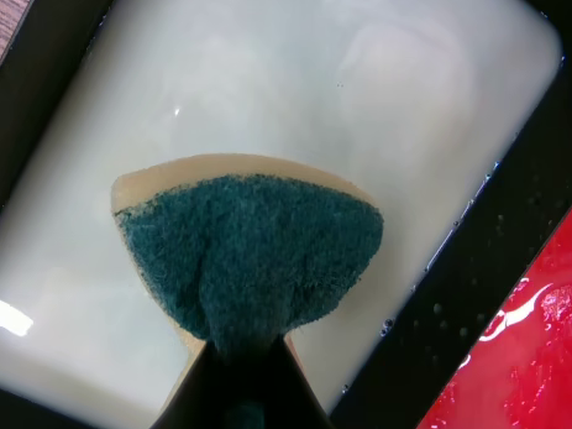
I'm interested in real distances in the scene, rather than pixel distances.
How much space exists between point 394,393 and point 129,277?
12.2cm

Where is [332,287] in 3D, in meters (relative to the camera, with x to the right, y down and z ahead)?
(0.011, 0.017, 0.095)

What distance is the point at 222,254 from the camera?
83 mm

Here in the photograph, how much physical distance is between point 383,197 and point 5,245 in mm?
159

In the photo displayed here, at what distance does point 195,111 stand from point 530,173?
0.139m

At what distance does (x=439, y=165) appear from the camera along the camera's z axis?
18.3cm

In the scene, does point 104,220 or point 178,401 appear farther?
point 104,220

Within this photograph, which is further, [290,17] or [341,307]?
[341,307]

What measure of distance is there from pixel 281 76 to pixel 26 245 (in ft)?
0.403

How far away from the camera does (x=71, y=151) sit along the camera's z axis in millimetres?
149

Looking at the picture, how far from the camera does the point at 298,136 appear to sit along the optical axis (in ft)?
0.550

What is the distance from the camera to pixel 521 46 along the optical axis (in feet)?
0.590

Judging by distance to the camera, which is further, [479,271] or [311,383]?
[311,383]

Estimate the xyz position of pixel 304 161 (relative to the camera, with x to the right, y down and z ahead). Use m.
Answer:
(0.007, -0.022, 0.170)

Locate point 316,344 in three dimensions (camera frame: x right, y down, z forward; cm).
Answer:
(1.4, 6.0, 18.8)

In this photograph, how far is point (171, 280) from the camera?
81mm

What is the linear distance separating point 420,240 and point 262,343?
12.5 centimetres

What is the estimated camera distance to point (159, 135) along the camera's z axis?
0.510 ft

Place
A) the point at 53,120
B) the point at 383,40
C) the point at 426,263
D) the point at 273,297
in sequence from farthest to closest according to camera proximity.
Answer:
the point at 426,263 > the point at 383,40 > the point at 53,120 > the point at 273,297

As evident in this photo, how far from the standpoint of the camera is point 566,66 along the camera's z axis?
0.182 metres

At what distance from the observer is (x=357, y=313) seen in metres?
0.189

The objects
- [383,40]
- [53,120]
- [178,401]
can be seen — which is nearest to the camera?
[178,401]
